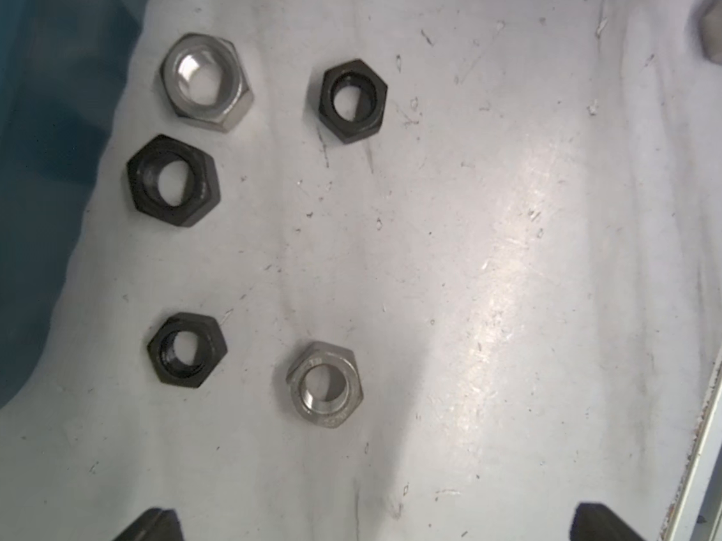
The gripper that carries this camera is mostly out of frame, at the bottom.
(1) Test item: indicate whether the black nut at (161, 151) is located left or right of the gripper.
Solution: left
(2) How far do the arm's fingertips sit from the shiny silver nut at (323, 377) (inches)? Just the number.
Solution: 2.3
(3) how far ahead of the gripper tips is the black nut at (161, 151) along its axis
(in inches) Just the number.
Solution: 2.7
